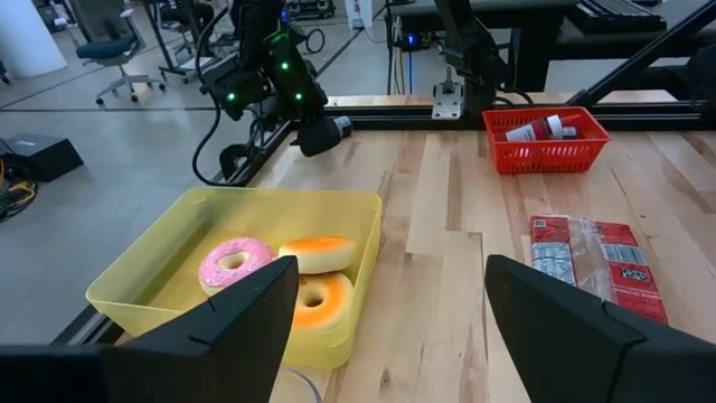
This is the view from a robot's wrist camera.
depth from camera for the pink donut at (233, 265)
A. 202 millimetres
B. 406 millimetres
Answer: B
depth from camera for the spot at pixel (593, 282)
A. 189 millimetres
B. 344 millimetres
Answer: B
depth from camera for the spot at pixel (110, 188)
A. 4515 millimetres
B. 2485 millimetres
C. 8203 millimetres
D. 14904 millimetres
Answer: B
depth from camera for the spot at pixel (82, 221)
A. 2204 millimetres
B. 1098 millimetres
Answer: A
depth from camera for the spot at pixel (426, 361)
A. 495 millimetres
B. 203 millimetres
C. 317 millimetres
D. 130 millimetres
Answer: C
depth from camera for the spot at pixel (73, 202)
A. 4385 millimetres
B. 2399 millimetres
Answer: B
